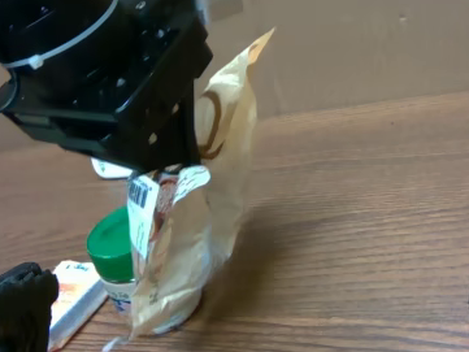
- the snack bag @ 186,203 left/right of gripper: left
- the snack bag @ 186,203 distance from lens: 22.6 centimetres
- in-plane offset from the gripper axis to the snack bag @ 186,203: left by 4.6 centimetres; down by 5.8 centimetres
